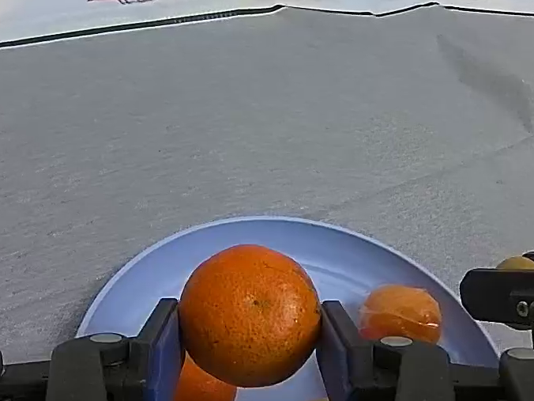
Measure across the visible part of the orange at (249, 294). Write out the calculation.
True size ~ 3.6 cm
Opposite edges: (249, 244), (249, 386)
Apparent size = 386 - 244 = 142 px
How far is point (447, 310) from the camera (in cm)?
28.4
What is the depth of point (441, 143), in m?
0.432
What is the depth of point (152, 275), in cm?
26.8
